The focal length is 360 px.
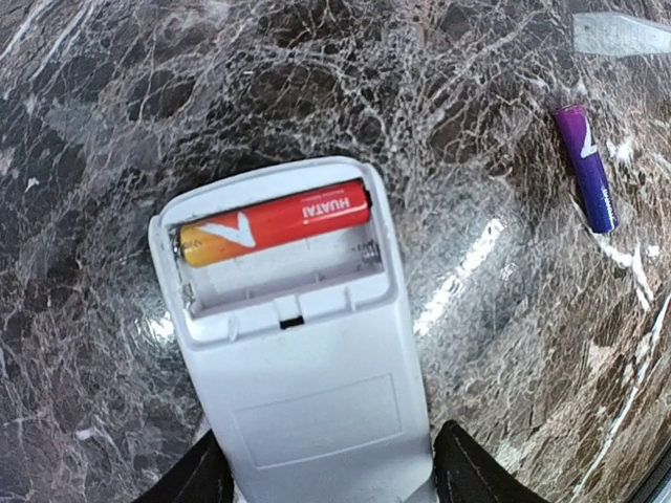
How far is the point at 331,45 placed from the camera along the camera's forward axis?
3.40 inches

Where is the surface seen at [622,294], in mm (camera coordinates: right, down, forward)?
(114, 16, 106)

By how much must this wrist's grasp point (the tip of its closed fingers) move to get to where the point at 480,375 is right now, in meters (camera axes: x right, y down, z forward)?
(0.046, -0.015, 0.009)

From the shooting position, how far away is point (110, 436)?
3.58 inches

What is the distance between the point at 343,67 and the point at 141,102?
0.055 meters

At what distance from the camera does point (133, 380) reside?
9.0 centimetres

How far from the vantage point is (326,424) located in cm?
7.9

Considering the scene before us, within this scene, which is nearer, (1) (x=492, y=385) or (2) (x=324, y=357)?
(2) (x=324, y=357)

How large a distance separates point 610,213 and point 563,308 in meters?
0.036

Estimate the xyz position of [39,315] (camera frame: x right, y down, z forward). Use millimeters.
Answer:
(-88, 19, 85)

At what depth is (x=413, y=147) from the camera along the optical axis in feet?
0.300

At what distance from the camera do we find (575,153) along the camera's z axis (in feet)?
0.299

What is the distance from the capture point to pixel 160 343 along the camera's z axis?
9.0 centimetres

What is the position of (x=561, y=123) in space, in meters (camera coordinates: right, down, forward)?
(0.073, -0.040, 0.091)

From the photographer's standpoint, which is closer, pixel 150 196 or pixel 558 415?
pixel 150 196

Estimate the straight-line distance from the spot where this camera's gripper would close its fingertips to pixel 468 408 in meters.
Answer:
0.044

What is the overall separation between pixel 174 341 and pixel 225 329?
2.4cm

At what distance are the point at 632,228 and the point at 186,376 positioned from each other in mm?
164

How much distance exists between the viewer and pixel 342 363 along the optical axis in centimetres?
7.9

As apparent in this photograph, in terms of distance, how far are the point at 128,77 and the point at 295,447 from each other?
0.353 ft

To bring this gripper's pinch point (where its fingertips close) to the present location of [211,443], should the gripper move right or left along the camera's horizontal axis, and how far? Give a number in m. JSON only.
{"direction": "left", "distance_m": 0.032}

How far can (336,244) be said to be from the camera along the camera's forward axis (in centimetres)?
8.4

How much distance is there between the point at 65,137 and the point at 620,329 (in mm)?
203

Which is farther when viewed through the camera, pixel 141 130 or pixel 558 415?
pixel 558 415

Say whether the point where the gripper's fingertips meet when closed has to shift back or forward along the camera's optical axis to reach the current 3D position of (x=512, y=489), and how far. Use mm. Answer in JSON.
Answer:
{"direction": "back", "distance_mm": 38}
